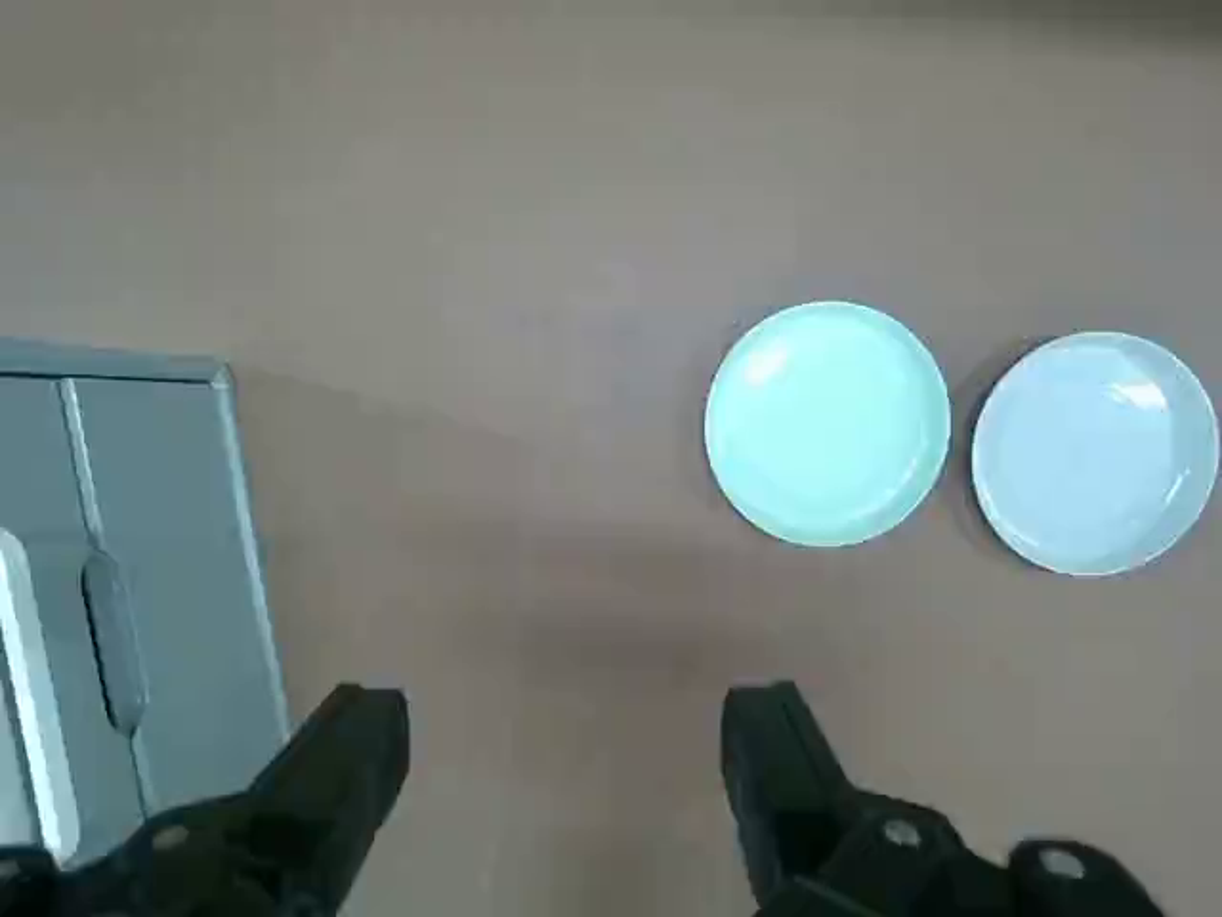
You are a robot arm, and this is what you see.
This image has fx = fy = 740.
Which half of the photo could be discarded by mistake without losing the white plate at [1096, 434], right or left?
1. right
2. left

2

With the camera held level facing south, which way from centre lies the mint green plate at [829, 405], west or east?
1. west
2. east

1

